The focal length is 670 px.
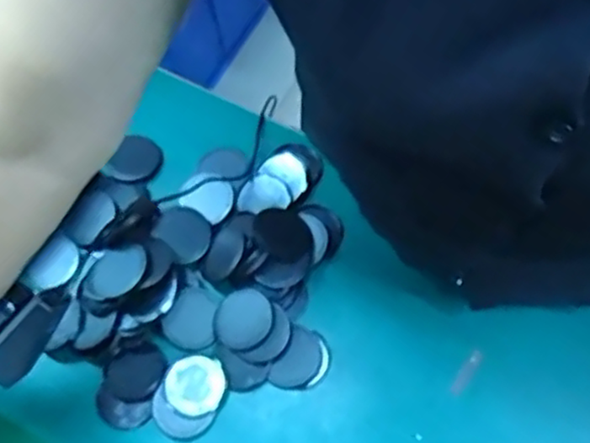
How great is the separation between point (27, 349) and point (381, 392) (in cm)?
27.0

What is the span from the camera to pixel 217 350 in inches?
22.02

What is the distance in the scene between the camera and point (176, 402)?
0.545m

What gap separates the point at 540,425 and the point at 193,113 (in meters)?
0.425

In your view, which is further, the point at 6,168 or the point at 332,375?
the point at 332,375

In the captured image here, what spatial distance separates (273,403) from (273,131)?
0.820 ft

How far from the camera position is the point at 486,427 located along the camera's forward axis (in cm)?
52.9

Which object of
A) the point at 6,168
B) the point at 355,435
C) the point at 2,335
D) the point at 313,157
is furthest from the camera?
the point at 313,157

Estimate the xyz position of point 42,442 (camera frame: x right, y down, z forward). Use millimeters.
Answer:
(-224, 196, 608)

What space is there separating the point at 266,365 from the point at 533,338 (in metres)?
0.223

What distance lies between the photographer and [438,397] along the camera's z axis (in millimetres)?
538

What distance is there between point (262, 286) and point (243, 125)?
0.185 metres

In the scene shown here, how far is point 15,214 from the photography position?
0.388m

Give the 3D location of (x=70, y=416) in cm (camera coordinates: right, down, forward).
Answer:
(-19.9, 17.2, 60.6)

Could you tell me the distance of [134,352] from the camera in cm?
57.0

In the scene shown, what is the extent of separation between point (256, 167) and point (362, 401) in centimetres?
23.0

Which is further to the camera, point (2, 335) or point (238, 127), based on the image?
point (238, 127)

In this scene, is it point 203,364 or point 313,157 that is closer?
point 203,364

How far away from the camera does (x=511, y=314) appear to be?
0.559 m

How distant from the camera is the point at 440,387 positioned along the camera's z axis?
0.541m

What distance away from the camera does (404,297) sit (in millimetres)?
573

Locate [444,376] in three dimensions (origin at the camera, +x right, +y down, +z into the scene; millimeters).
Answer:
(122, 126, 545)

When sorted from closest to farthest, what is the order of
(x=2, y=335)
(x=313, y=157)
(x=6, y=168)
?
(x=6, y=168), (x=2, y=335), (x=313, y=157)
